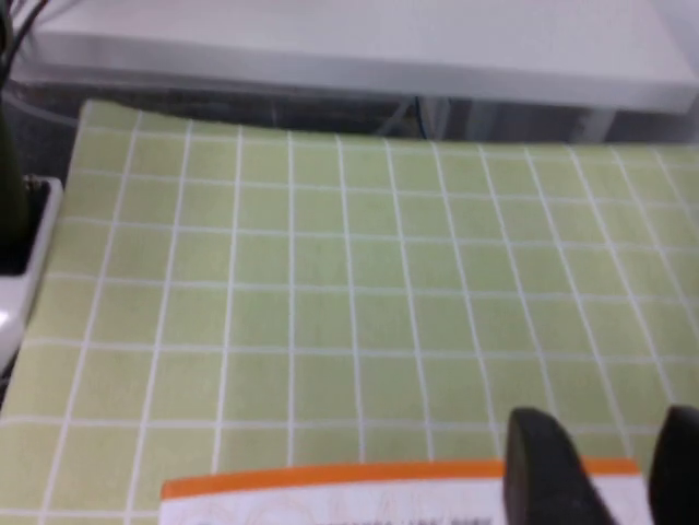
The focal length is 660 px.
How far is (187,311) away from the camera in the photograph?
395 millimetres

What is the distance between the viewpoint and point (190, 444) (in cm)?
33.8

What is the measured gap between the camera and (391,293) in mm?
430

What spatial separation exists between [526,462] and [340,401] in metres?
0.279

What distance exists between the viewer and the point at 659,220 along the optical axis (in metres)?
0.506

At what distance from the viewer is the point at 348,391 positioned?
374 millimetres

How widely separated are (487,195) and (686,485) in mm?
410

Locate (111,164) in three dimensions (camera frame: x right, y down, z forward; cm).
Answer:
(-15.8, -7.3, 45.8)

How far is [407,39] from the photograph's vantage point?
552 millimetres

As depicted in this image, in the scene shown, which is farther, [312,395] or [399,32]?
[399,32]

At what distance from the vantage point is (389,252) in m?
0.454

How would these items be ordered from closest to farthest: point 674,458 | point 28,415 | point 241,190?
point 674,458
point 28,415
point 241,190

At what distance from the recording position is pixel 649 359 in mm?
419

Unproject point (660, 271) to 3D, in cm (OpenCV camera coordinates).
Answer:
(22.6, 0.1, 47.2)

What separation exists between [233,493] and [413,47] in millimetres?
400

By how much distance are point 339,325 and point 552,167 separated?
240 millimetres

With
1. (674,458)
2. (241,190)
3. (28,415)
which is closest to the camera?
(674,458)

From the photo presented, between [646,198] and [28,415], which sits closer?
[28,415]

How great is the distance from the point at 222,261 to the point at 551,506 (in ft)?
1.185

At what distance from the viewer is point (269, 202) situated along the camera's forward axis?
463 millimetres

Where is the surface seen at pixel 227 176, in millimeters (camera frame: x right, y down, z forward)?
(-81, -67, 471)

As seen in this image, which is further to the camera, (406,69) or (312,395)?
(406,69)

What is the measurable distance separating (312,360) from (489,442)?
0.356 feet
